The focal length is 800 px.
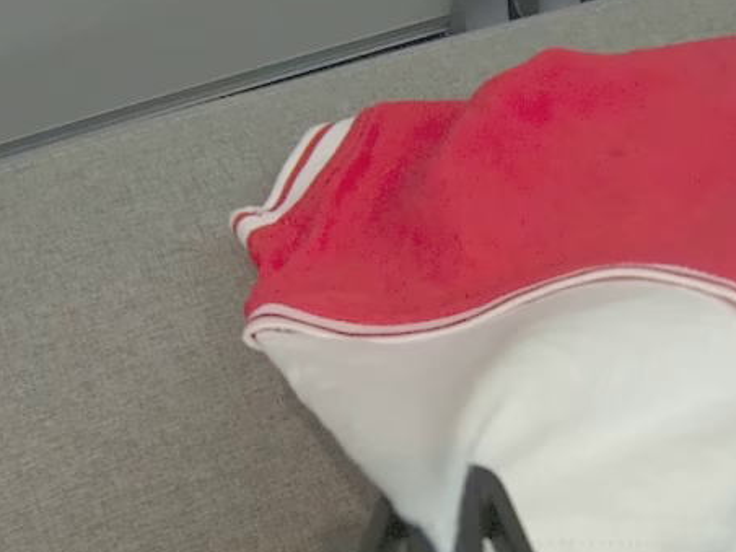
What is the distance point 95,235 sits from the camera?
312 mm

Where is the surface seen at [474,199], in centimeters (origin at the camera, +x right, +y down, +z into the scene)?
(3.1, -2.2, 23.3)

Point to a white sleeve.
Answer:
(596, 443)

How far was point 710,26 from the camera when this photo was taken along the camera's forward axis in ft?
1.172

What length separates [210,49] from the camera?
641mm

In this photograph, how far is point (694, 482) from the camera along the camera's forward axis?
14.9cm

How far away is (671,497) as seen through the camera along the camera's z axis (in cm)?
14.9

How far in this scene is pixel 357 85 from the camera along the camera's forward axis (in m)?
0.347

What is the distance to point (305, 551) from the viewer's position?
9.83 inches

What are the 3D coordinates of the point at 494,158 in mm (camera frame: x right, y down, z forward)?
(38, -34, 243)

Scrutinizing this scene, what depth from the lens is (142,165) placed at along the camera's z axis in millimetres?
329
